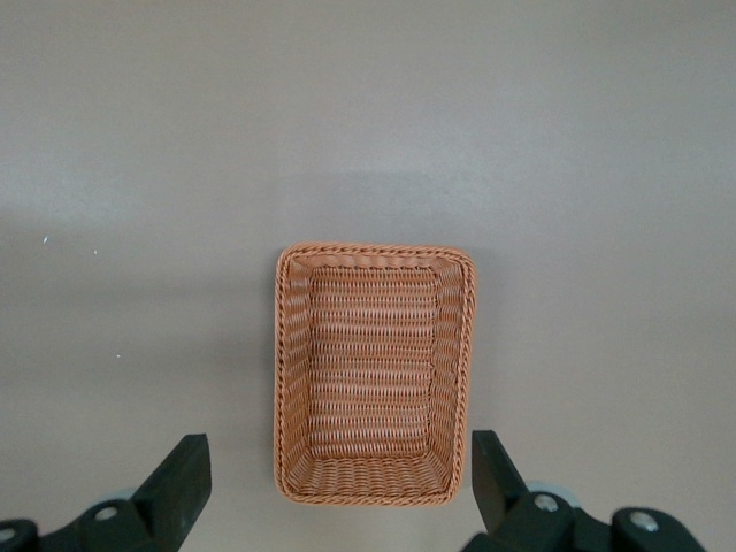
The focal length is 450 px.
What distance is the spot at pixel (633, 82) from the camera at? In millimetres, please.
571 millimetres.
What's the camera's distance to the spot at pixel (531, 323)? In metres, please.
0.610 metres.
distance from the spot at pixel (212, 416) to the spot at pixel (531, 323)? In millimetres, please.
460 millimetres.
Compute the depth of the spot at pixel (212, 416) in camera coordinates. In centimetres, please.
61.6 centimetres.
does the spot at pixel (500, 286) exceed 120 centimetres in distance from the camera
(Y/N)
N.
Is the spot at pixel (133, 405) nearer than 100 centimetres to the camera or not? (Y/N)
Y.
